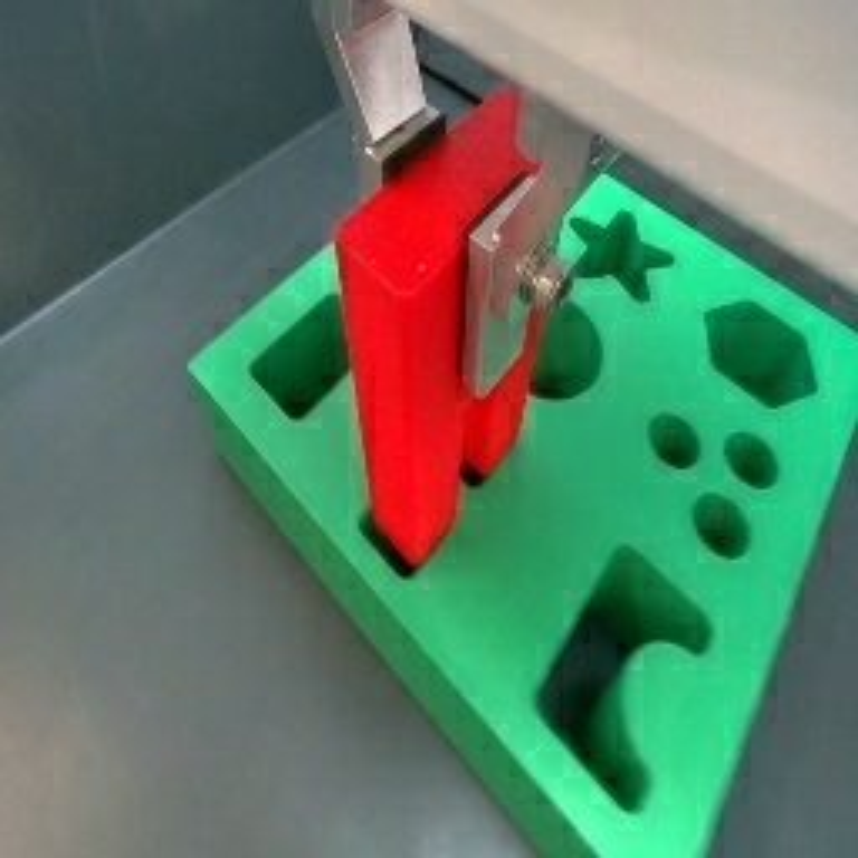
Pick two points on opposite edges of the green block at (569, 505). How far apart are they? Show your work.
True size ≈ 23.8 cm
Edges: (383, 656), (810, 310)
Apparent size = √((810 − 383)² + (656 − 310)²) = 550 px
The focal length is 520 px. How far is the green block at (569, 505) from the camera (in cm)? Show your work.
Depth = focal length × true size ÷ apparent size = 520 × 23.8 ÷ 550 = 22.5 cm
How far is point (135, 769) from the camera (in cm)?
19.7
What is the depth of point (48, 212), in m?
0.292
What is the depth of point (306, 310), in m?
0.243
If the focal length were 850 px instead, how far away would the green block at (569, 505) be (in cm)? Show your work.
Depth = focal length × true size ÷ apparent size = 850 × 23.8 ÷ 550 = 36.8 cm
